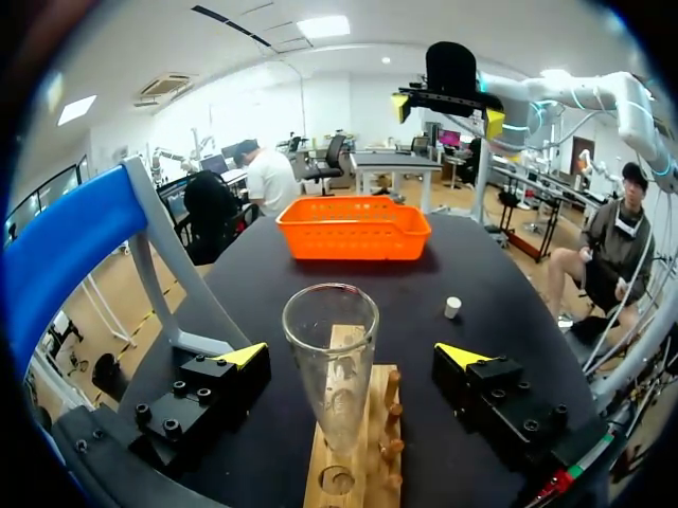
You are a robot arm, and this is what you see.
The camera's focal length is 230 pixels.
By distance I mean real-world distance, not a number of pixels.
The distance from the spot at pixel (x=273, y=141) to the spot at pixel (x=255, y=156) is 3762 millimeters.
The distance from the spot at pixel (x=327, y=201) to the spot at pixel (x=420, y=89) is 340 millimeters.
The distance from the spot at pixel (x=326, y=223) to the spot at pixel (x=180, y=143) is 5910 millimeters.
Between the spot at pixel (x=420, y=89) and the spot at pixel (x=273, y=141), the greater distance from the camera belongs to the spot at pixel (x=273, y=141).
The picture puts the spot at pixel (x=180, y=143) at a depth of 3652 millimeters.
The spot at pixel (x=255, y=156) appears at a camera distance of 1532 millimeters.
